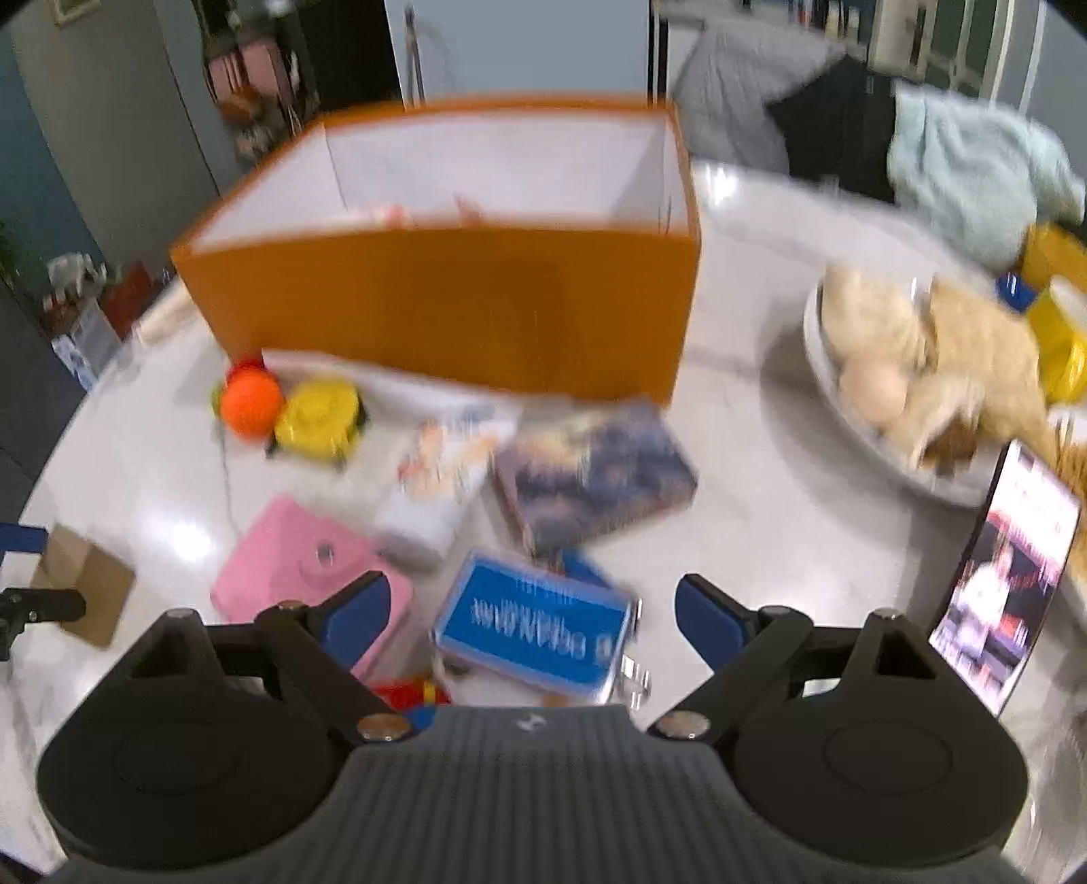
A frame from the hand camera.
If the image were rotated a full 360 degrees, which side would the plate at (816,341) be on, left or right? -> right
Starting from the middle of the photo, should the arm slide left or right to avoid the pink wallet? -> right
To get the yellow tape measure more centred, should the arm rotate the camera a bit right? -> no
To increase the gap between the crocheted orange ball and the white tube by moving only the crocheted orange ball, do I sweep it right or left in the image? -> left
